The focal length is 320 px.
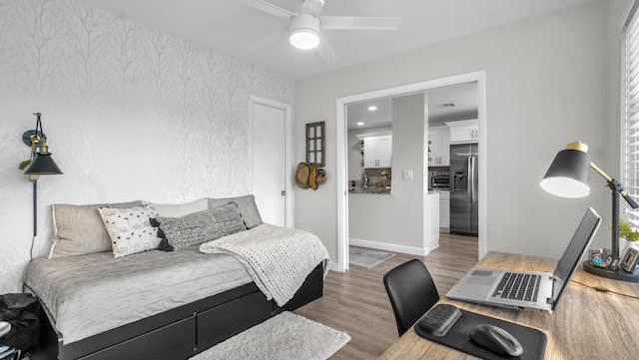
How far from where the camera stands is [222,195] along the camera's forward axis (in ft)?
11.4

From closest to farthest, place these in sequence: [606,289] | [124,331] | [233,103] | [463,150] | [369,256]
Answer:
[606,289]
[124,331]
[233,103]
[369,256]
[463,150]

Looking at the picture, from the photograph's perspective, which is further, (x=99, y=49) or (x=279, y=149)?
(x=279, y=149)

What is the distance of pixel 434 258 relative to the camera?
4.53 metres

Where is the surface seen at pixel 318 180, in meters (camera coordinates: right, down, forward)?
(-0.02, 0.00, 4.01)

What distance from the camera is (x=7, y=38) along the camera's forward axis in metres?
2.11

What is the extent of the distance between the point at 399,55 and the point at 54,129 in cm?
318

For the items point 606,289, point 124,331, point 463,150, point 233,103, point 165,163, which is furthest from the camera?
point 463,150

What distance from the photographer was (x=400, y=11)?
8.41ft

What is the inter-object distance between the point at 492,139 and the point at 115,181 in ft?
10.8

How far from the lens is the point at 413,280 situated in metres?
1.34

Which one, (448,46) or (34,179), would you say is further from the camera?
(448,46)

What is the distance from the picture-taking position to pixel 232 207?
3.10 metres

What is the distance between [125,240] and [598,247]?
3.57m

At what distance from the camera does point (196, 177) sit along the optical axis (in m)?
3.25

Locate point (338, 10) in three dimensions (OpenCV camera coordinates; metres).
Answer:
(0.15, -1.35, 2.52)

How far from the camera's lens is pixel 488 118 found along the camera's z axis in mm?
2879

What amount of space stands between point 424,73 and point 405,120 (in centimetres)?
172

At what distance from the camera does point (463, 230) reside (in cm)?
616

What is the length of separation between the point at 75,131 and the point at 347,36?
2.45 m

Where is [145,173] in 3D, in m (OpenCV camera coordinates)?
(-1.57, -0.06, 2.86)

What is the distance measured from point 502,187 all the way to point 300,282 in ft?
6.52
